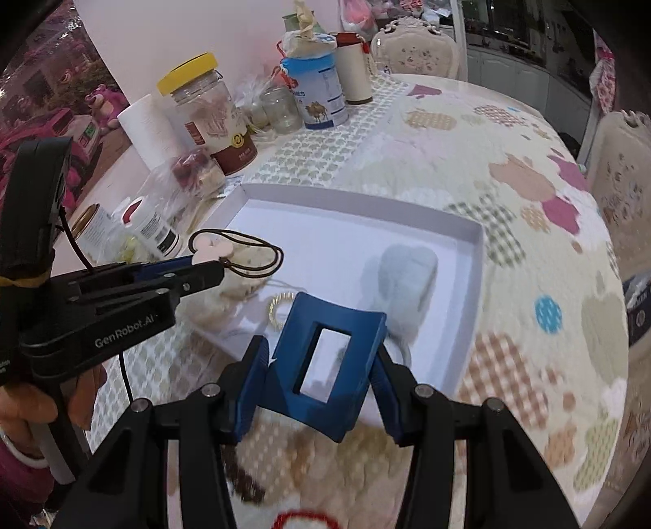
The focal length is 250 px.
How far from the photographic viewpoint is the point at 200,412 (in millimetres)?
61

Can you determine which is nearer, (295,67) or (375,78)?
(295,67)

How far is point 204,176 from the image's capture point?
0.373 m

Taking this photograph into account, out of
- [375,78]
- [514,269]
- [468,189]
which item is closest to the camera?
[514,269]

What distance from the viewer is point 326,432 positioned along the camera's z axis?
94mm

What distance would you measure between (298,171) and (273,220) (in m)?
0.117

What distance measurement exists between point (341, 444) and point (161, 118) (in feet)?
1.843

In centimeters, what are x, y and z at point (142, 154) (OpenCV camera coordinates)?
(-33.8, -24.5, 36.1)

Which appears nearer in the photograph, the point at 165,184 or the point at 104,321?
the point at 104,321

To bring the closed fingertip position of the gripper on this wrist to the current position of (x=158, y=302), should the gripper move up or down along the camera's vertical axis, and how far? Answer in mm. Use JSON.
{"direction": "up", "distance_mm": 25}

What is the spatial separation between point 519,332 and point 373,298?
0.154 m

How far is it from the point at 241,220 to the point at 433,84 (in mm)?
687

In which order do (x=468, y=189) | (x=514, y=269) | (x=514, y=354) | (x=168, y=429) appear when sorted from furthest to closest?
(x=468, y=189) → (x=514, y=269) → (x=514, y=354) → (x=168, y=429)

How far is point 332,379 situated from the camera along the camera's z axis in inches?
7.99

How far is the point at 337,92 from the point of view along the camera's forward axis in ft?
1.295

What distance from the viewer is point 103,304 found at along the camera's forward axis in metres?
0.082

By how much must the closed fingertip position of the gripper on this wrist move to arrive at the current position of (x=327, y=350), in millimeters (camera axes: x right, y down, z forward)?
(11, 28, 89)

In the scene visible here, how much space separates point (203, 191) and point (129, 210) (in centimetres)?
13.6

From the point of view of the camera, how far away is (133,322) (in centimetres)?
8.5

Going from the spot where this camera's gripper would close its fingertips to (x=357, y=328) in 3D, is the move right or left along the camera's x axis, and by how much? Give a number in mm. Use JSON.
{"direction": "right", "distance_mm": 19}

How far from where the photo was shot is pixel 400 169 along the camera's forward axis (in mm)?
324

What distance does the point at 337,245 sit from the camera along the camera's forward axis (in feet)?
0.908

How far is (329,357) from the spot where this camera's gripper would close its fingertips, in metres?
0.093

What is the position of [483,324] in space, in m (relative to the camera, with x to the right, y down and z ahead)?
(0.157, 0.043, 0.189)

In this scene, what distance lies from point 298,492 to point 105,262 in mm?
436

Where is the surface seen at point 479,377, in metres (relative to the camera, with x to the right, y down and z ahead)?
(0.142, 0.085, 0.168)

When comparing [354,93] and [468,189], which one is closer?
[468,189]
